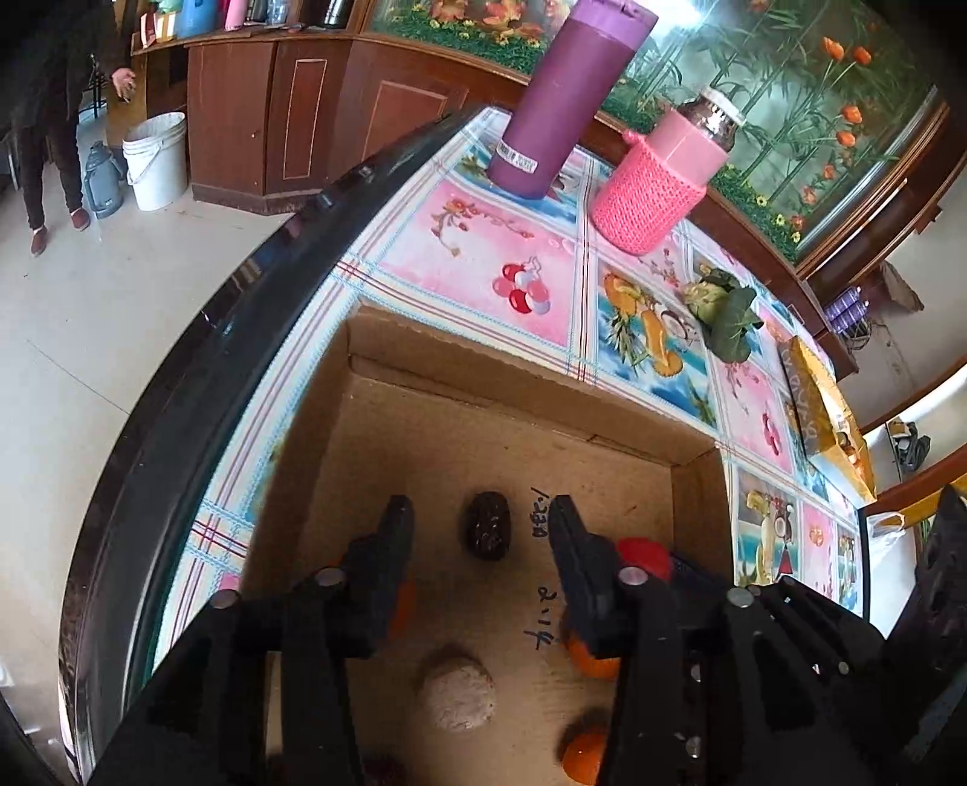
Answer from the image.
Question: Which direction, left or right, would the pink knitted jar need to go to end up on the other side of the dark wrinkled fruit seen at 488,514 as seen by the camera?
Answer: left

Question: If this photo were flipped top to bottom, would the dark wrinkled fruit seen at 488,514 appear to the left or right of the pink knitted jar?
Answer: left

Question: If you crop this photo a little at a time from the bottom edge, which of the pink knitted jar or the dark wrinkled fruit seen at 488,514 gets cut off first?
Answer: the dark wrinkled fruit

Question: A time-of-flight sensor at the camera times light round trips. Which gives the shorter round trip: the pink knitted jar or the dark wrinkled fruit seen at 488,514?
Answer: the dark wrinkled fruit

